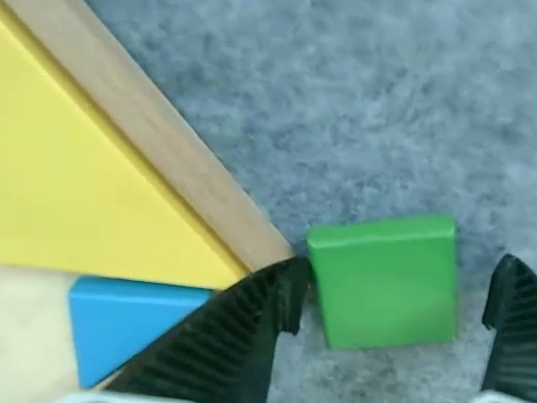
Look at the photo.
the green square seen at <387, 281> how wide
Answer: 3.4 centimeters
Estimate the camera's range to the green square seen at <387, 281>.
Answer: 11.6 centimeters
